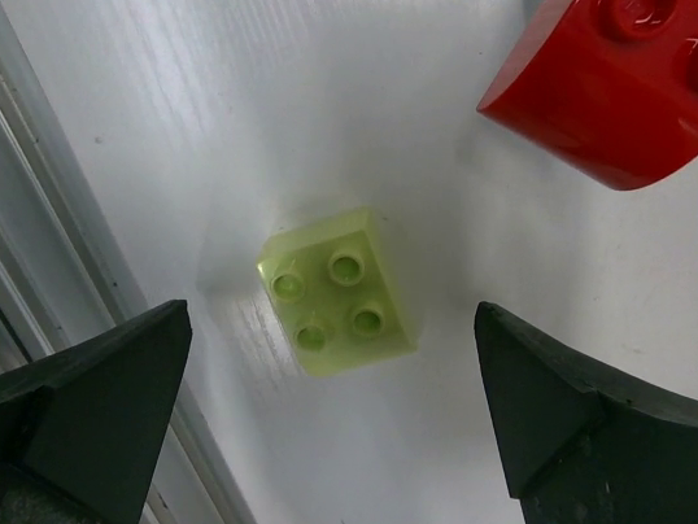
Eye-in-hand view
1. Range to the surface at [282, 11]?
I'd estimate 12cm.
2. Give me the range from the camera to the surface at [53, 271].
It's roughly 17cm from the lens.
3. Could you estimate how far the point at [118, 70] is from the camera?
The camera is 13cm from the point at [118, 70].
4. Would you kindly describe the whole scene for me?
A translucent-looking yellow-green toy brick rests on a pale, slightly shiny surface between two dark gripper fingers. Part of a red brick with a curved side shows at the upper right. Along the left side there is a ridged, metallic-looking strip.
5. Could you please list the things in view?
A yellow-green toy brick, part of a red toy brick and two dark gripper fingers are in view over a pale surface.
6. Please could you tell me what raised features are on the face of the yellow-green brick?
It has four round studs with hollow centres, arranged two by two.
7. Given the surface at [101, 506] and the red curved brick at [624, 57], return the one closer to the camera.
The red curved brick at [624, 57] sits closer.
